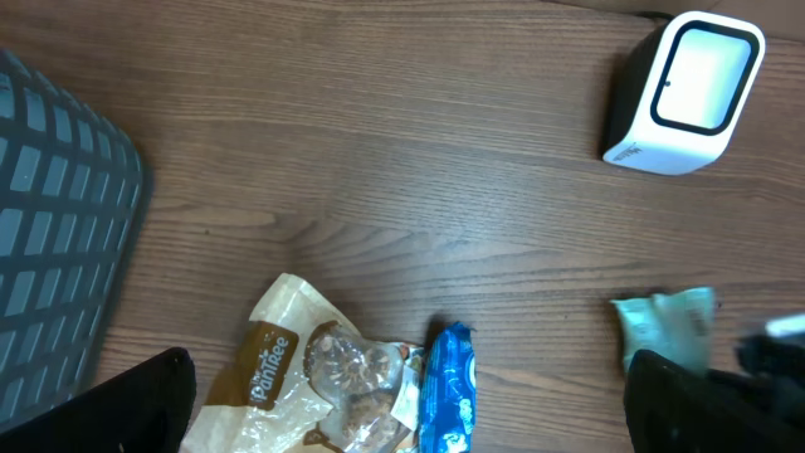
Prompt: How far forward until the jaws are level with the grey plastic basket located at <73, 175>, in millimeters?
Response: 186mm

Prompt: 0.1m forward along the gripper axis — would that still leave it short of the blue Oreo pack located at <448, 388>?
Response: Yep

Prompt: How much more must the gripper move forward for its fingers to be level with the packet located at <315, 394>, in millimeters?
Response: 179mm

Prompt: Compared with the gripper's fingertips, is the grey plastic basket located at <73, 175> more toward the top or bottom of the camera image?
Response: Top

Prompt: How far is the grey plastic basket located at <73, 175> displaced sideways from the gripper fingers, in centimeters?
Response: 22.1cm to the left

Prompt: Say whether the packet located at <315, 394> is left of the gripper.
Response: Yep

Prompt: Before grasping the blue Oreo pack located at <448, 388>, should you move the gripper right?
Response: Yep

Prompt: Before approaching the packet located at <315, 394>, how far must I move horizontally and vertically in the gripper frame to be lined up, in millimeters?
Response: 77mm to the left, then 209mm down

